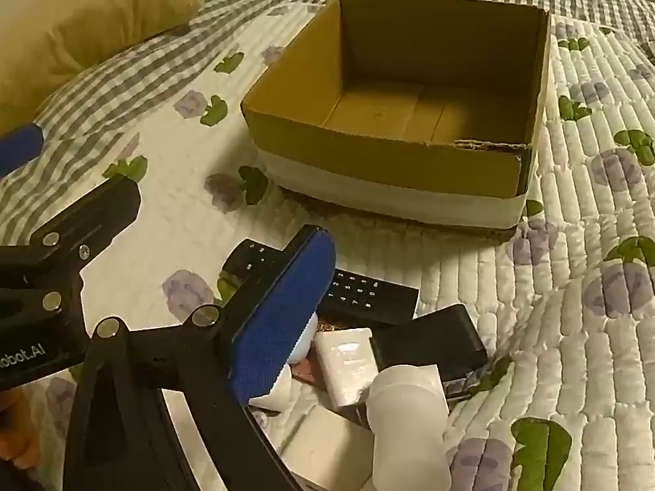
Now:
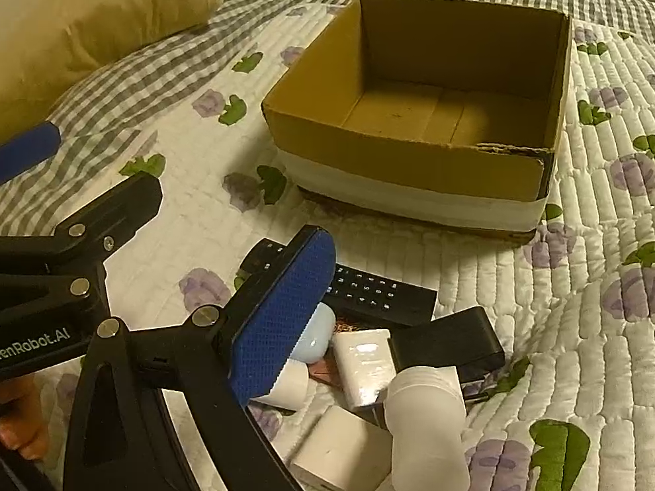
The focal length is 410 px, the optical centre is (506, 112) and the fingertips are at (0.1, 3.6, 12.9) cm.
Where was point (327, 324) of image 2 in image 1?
[310, 324]
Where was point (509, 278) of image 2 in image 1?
[491, 275]
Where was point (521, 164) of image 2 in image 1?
[500, 160]
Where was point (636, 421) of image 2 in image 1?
[618, 419]
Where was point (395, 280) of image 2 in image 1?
[376, 279]
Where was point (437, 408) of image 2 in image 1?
[419, 407]
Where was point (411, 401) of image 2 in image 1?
[393, 400]
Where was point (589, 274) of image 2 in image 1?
[570, 270]
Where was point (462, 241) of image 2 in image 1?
[444, 238]
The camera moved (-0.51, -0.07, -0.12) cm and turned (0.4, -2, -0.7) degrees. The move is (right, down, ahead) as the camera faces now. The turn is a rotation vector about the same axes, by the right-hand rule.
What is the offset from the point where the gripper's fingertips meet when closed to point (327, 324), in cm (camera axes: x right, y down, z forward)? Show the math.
Match in image 1: (310, 324)
Lens distortion: too large to triangulate
Estimated depth ≈ 22.6 cm
Right of the camera ≈ -11.9 cm
Down from the camera ≈ 14.1 cm
Offset = (right, down, depth) - fingertips = (-11.9, 14.1, 22.6) - (0.1, 3.6, 12.9) = (-12.0, 10.5, 9.7) cm
Would the fingertips close on that exact spot? no
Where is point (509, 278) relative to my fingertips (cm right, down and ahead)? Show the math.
Match in image 1: (491, 275)
Lens distortion: small
With the camera's turn undone = (491, 275) rotated by (-0.4, 2, 0.7) degrees = (503, 278)
Shift in x = 503 - 509 = -6 px, too small to triangulate
Estimated depth ≈ 30.0 cm
Right of the camera ≈ 0.2 cm
Down from the camera ≈ 12.9 cm
Offset = (right, down, depth) - fingertips = (0.2, 12.9, 30.0) - (0.1, 3.6, 12.9) = (0.1, 9.3, 17.1) cm
Would the fingertips close on that exact spot? no
